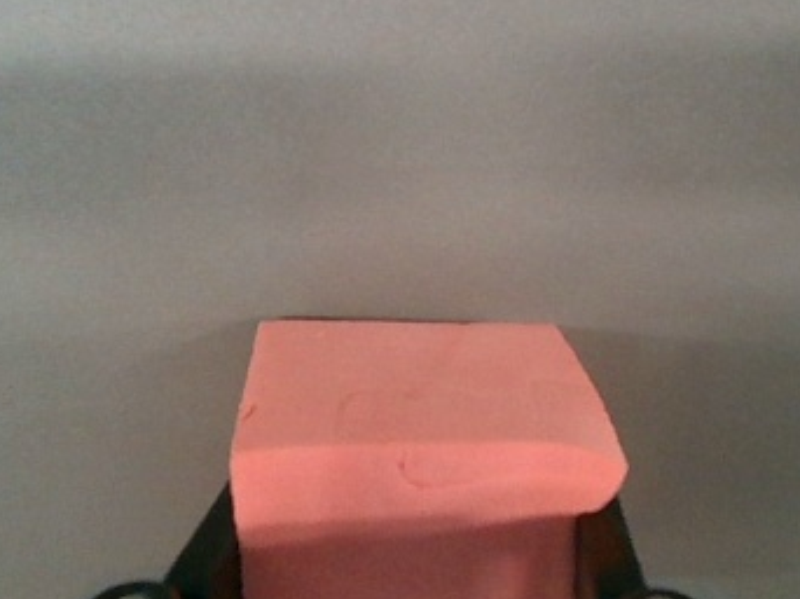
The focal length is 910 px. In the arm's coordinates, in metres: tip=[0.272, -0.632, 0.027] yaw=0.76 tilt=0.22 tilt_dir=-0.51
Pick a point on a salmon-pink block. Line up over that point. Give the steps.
Salmon-pink block: at (415, 544)
Going straight down, the gripper lands at: (420, 554)
Offset right in the image ≈ 0.000 m
Offset up in the image ≈ 0.018 m
Image right, in the arm's axes = (cos(yaw), sin(yaw)) = (cos(0.76), sin(0.76)) = (0.725, 0.689)
Image up, in the arm's axes = (-sin(yaw), cos(yaw)) = (-0.689, 0.725)
Move = offset right × image right + offset up × image up = 0.000 × (0.725, 0.689) + 0.018 × (-0.689, 0.725) = (-0.012, 0.013) m
Goal = tip + move = (0.272, -0.632) + (-0.012, 0.013) = (0.260, -0.619) m
Distance to move = √((-0.012)² + 0.013²) = 0.018 m
Lined up before the move (within 0.02 m)? 0.018 < 0.02, so yes
